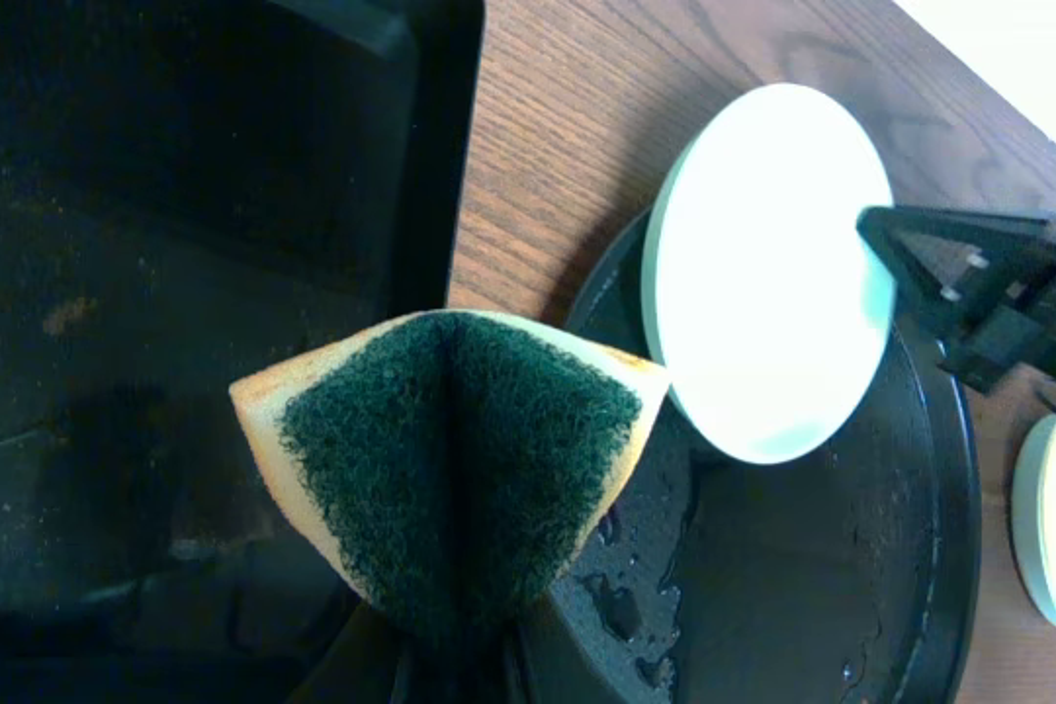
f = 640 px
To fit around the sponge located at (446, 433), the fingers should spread 40 millimetres.
